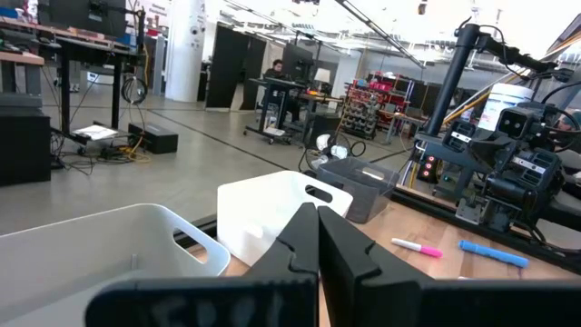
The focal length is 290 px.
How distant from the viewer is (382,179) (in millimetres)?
570

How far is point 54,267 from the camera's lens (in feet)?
0.840

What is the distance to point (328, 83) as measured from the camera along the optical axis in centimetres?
406.2

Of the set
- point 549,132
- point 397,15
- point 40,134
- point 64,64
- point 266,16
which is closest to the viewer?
point 549,132

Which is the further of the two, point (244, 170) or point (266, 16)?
point (266, 16)

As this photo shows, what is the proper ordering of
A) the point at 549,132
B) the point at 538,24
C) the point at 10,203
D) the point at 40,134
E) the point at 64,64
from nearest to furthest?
the point at 549,132 < the point at 10,203 < the point at 40,134 < the point at 64,64 < the point at 538,24

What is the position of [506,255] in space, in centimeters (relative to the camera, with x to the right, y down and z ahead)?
(30.3, 12.7, 41.4)

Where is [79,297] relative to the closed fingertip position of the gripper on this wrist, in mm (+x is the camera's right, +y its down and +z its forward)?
(-207, 102, 158)

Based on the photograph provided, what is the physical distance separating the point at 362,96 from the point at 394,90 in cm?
42.9

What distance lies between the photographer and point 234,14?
4.321 metres

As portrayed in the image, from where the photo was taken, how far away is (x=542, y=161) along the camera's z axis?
449 millimetres

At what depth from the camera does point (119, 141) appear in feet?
8.687

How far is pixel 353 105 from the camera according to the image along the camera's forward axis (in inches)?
144.14

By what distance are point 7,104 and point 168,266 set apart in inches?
86.72

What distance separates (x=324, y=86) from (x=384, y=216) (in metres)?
3.791

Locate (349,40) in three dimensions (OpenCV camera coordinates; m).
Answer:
(0.782, -1.756, 4.093)

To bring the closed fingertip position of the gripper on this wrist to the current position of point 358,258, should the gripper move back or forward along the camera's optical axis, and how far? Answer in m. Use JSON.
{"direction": "back", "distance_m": 0.043}

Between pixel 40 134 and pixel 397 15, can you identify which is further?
pixel 397 15

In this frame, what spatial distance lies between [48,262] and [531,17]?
4.426m

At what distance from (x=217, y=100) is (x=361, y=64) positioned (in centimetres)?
209.8

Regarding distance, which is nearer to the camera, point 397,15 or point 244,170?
point 244,170

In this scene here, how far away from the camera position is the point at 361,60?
164.29 inches

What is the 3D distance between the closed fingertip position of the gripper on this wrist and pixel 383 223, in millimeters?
378

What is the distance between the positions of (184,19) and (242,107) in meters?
1.363

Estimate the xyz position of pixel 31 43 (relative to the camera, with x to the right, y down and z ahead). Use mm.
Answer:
(-1822, -856, 2028)

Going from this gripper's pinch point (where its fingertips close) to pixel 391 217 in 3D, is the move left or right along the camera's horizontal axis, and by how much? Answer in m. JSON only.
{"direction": "right", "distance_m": 0.151}

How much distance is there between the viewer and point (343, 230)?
0.083 m
